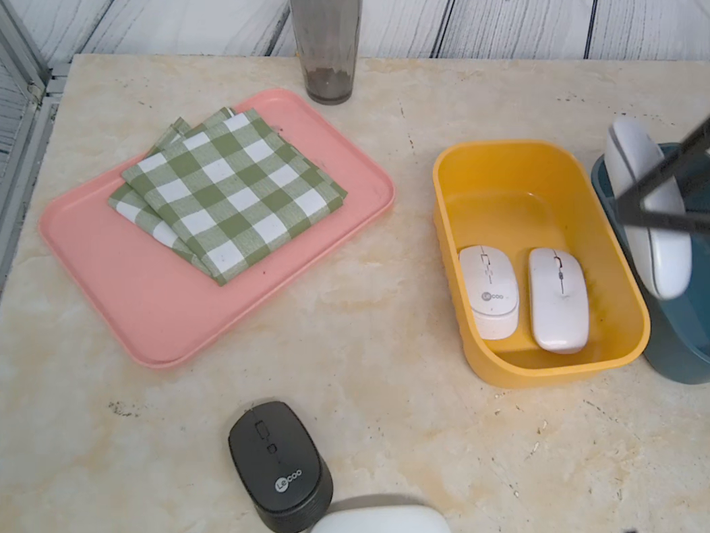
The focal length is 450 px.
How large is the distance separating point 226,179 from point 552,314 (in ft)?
1.110

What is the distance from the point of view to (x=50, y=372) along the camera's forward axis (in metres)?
0.392

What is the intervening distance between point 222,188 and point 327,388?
0.215 meters

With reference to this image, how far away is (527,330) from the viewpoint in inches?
16.37

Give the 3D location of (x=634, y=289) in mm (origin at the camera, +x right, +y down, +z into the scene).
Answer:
(242, 18, 370)

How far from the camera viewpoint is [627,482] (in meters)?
0.353

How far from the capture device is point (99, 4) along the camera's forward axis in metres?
0.557

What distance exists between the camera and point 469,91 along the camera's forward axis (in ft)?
1.951

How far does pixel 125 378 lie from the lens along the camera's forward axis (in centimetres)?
39.0

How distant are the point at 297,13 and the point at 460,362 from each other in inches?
14.56

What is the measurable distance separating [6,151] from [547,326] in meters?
0.574

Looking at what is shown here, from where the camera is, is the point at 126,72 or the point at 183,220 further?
the point at 126,72

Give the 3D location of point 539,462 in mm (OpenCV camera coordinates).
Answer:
(156, 154, 360)

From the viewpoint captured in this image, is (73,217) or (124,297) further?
(73,217)

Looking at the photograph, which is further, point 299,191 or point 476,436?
point 299,191

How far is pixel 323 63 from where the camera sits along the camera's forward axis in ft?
1.722

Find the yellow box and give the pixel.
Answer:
[556,368]

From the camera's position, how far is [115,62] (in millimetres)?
585
